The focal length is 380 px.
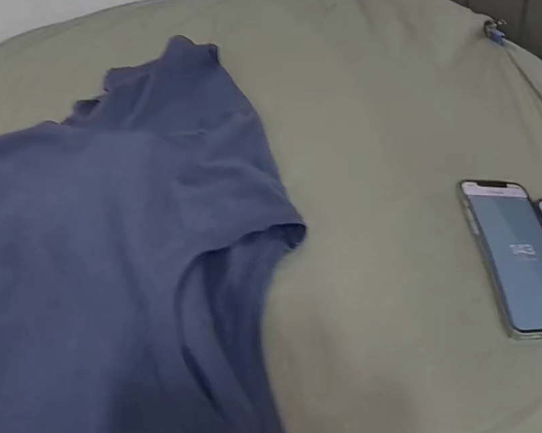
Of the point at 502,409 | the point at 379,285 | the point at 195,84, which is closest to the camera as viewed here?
the point at 502,409

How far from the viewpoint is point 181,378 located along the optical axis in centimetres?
19.8

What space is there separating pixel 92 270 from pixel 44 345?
6.4 cm

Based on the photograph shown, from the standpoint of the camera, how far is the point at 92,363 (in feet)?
0.662

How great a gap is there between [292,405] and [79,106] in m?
0.396

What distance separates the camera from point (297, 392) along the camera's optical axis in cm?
20.1

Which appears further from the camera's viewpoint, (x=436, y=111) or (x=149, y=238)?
(x=436, y=111)

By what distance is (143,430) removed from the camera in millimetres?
177

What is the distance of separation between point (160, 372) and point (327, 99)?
12.87 inches

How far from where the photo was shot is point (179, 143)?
1.147ft

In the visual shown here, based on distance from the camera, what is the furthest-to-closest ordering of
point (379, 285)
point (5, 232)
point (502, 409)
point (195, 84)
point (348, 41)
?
point (348, 41), point (195, 84), point (5, 232), point (379, 285), point (502, 409)

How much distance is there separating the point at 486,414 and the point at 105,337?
23.9 centimetres

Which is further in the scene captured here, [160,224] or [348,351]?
[160,224]

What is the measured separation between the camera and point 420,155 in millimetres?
342

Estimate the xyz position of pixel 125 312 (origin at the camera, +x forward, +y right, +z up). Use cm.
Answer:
(22.5, -9.2, -6.1)

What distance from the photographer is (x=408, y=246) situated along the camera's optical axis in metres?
0.273

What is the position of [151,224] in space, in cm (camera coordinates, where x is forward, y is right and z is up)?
(26.8, -8.6, -0.5)

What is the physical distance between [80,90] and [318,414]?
0.495 m

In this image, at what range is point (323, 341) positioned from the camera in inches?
8.79

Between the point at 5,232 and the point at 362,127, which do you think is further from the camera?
the point at 362,127

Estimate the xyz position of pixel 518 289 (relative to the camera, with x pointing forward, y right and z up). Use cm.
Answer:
(24.2, 18.2, -4.5)

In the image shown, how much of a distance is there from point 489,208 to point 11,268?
0.394 m

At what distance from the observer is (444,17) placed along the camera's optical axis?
22.07 inches
